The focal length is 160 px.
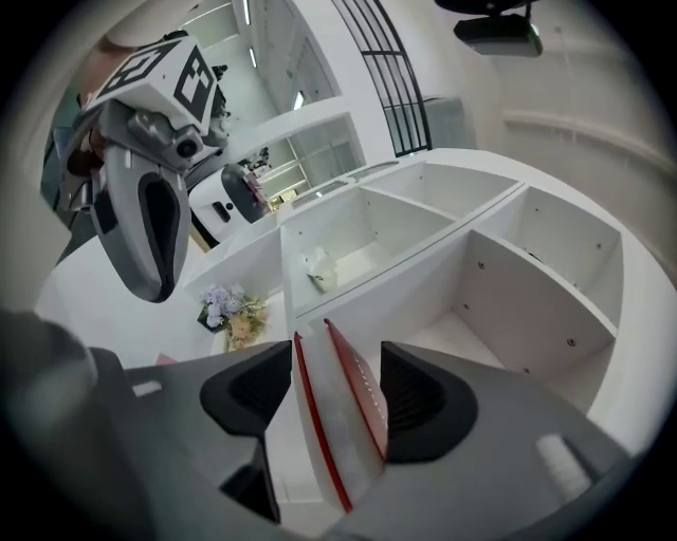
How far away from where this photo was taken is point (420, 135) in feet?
7.111

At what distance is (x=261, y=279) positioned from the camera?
625mm

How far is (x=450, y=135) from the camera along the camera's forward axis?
8.341ft

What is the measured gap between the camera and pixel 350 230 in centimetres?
64.1

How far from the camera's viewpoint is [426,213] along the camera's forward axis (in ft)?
1.011

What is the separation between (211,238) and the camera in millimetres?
1087

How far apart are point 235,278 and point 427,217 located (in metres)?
0.684

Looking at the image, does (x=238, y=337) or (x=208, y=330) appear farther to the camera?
(x=208, y=330)

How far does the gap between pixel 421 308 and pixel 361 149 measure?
233.2 centimetres

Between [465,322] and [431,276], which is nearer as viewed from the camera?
[431,276]

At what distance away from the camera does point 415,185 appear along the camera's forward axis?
623mm

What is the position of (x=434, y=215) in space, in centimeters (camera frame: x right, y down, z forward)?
(20.0, -10.7, 28.9)

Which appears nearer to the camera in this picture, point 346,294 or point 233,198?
point 346,294

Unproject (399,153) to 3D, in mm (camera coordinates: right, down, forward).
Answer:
(1042, -1880, 2226)

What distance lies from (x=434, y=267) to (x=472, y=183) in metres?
0.468

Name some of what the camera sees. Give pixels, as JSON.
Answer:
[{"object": "book", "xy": [340, 423]}]

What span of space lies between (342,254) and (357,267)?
0.342ft

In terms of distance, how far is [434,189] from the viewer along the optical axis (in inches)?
23.42
